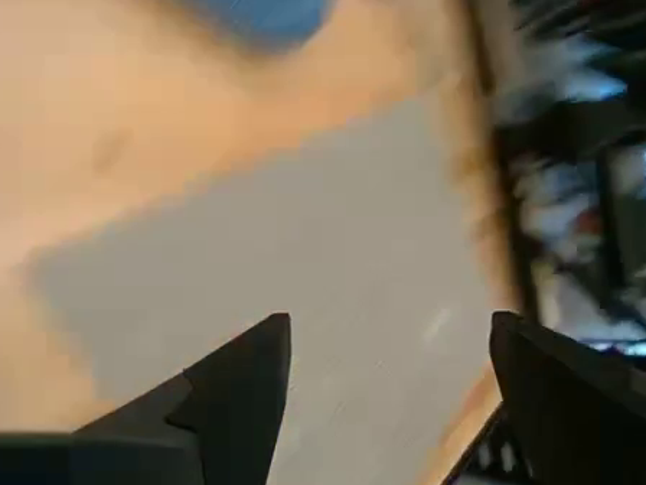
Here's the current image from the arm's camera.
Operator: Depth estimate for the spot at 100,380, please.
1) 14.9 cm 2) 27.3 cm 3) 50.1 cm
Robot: 2)
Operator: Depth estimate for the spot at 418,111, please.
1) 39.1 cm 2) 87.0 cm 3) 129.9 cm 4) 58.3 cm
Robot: 4)
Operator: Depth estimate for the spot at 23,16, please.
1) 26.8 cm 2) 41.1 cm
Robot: 1)
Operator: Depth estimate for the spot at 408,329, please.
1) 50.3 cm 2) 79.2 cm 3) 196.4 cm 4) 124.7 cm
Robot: 1)
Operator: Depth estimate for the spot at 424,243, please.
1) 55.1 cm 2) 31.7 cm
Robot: 1)
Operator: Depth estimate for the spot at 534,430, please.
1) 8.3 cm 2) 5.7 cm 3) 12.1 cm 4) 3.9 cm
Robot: 1)
